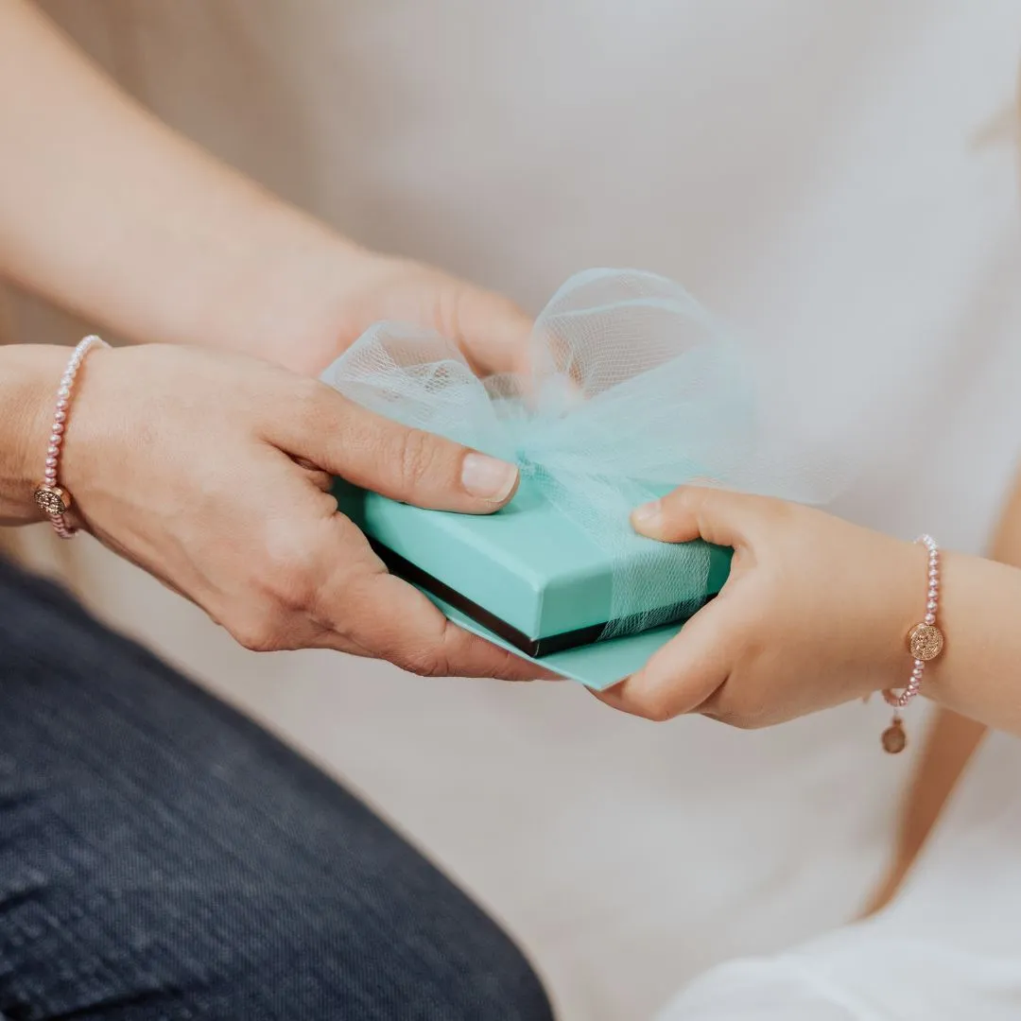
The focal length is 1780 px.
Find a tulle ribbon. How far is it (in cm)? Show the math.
Pixel: (603, 421)
Opposite edges: (350, 347), (832, 486)
Span in pixels = sqrt((832 - 350)**2 + (486 - 347)**2) = 502 px
True span ~ 13.1 cm
Distance from the camera = focal length * true span / span in pixels = 1780 * 13.1 / 502 = 46.5 cm
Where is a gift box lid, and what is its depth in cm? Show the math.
Pixel: (511, 566)
Opposite edges: (340, 509), (717, 591)
Span in pixels = sqrt((717 - 340)**2 + (591 - 509)**2) = 386 px
True span ~ 9.3 cm
Distance from the camera = focal length * true span / span in pixels = 1780 * 9.3 / 386 = 42.9 cm
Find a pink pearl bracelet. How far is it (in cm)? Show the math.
Pixel: (919, 651)
Opposite edges: (892, 753), (935, 541)
Span in pixels = sqrt((935 - 892)**2 + (753 - 541)**2) = 216 px
True span ~ 5.6 cm
Distance from the camera = focal length * true span / span in pixels = 1780 * 5.6 / 216 = 46.1 cm
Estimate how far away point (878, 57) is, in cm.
56.1
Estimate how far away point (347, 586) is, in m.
0.439
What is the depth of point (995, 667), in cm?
46.5
